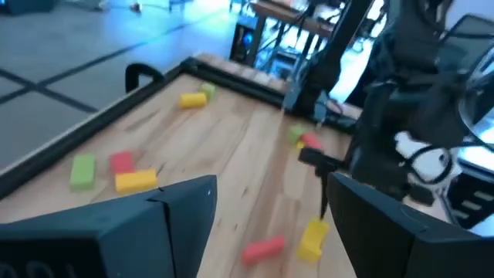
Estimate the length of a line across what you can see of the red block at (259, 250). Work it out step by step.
Physical size ≈ 6.5 cm
Edges: (241, 257), (284, 241)
Size in the image = √((284 − 241)² + (257 − 241)²) = 46 px
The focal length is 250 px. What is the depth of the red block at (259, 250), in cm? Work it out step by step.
Depth = focal length × physical size ÷ size in the image = 250 × 6.5 ÷ 46 = 35.3 cm
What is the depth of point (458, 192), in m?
0.672
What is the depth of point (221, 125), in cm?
58.6
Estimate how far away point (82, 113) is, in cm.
173.5
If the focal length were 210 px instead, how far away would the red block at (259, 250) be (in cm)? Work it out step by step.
Depth = focal length × physical size ÷ size in the image = 210 × 6.5 ÷ 46 = 29.7 cm
